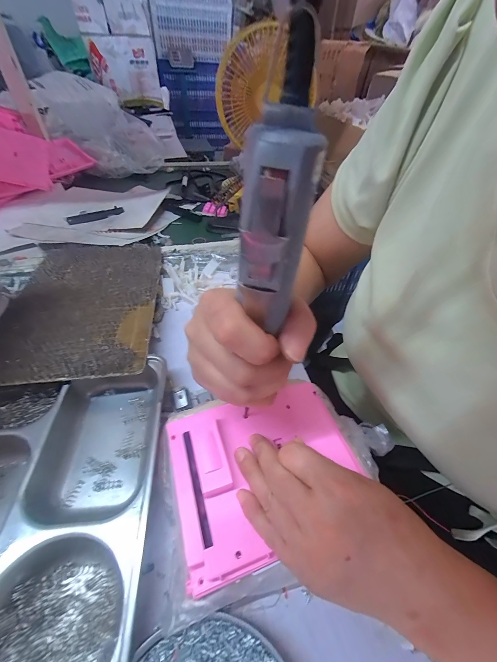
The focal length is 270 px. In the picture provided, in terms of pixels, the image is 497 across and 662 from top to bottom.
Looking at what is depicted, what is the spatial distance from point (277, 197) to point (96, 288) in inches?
15.40

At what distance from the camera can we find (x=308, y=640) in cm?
20.4

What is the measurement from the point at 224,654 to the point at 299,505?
0.123 meters

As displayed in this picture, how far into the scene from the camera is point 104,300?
1.280 feet

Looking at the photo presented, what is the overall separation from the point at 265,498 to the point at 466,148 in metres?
0.281

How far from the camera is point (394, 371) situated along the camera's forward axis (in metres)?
0.231

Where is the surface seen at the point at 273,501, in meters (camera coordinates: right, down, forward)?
(0.018, 0.121, 0.189)

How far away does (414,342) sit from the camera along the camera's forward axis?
215 millimetres

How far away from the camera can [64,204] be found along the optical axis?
657mm

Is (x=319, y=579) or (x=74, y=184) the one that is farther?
(x=74, y=184)

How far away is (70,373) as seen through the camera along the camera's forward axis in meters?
0.297

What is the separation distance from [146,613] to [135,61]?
2.077m

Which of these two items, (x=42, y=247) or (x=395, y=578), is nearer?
(x=395, y=578)

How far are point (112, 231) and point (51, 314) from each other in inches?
11.01

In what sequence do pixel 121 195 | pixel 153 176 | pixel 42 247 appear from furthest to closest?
pixel 153 176 > pixel 121 195 > pixel 42 247

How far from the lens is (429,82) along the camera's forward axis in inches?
7.36

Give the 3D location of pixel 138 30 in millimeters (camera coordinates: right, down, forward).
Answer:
(-566, -1543, 1368)

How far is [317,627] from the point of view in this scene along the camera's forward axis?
8.27 inches

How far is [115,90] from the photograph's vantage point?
1.364 metres

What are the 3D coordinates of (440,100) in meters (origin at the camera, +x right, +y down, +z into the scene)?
(0.136, -0.164, 0.189)

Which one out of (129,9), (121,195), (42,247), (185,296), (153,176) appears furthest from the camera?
(129,9)

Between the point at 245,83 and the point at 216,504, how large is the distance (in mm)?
749
